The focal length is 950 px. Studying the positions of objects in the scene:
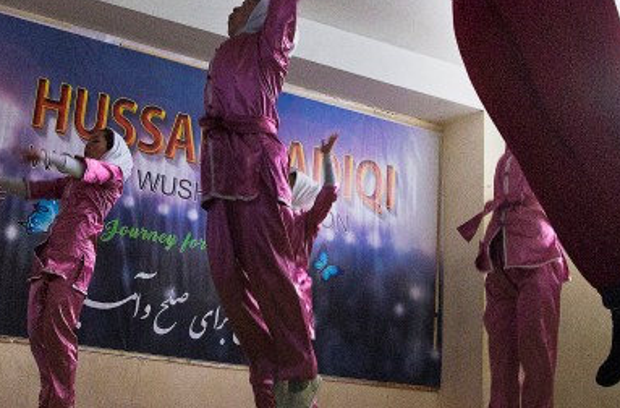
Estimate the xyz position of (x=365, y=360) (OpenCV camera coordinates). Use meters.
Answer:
(0.42, 1.17, 7.29)

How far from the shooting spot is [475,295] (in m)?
7.51

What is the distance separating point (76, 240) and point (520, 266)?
92.4 inches

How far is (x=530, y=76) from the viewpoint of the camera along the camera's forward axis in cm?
193

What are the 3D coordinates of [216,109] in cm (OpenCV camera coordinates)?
(-36, -37, 366)

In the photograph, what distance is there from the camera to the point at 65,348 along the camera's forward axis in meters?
4.97

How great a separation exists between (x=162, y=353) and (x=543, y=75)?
4.98m

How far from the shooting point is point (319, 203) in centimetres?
556

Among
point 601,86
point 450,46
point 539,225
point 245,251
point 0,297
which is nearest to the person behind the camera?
point 601,86

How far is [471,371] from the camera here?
7405mm

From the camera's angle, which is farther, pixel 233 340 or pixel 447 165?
pixel 447 165

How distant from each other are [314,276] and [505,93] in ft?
17.1

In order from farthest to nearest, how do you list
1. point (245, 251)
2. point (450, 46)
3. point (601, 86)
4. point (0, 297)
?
point (450, 46)
point (0, 297)
point (245, 251)
point (601, 86)

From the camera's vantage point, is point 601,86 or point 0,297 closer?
point 601,86

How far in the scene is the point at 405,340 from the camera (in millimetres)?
7502

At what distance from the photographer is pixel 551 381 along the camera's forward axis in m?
4.06

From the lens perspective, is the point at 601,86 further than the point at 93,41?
No

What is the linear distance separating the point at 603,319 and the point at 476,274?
1.15 meters

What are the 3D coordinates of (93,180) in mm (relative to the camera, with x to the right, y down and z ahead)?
(-1154, -132, 5145)

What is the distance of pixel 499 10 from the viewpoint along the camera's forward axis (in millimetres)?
1942

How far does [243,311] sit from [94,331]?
3.01 metres

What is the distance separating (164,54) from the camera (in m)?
6.93

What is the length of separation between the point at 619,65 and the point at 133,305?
197 inches
